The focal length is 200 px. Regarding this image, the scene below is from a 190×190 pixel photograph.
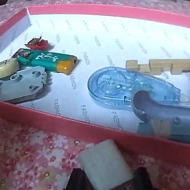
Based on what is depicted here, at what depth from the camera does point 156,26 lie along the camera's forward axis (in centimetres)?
23.5

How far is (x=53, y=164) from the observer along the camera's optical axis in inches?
5.43

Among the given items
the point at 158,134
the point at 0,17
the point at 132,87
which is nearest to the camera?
the point at 158,134

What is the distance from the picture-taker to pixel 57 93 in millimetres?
184

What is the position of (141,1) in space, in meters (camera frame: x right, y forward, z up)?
(0.110, 0.462, 0.234)

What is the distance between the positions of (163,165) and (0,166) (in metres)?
0.122

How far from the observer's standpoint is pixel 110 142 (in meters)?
0.121

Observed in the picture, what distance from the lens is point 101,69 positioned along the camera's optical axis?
0.589 ft

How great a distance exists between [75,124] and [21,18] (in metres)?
0.223

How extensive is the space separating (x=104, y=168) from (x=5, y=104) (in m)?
0.089

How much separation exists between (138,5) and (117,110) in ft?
1.162

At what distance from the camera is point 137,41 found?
0.230 meters

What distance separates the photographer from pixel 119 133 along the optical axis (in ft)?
0.382

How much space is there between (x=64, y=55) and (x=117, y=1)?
1.037 ft

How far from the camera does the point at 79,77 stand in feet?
0.641

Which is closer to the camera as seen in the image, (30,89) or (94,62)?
(30,89)

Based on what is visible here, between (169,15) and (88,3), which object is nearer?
(169,15)

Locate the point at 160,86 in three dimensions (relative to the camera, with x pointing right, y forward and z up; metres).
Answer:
(0.052, 0.160, 0.008)

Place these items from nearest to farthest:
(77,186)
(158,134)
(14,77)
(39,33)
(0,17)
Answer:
(77,186), (158,134), (14,77), (39,33), (0,17)

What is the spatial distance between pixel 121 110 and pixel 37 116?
6.7 centimetres

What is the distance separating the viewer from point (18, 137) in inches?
6.19

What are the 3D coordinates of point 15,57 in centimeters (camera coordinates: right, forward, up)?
(-9.1, 21.8, 4.4)

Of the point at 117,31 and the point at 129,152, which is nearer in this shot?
the point at 129,152
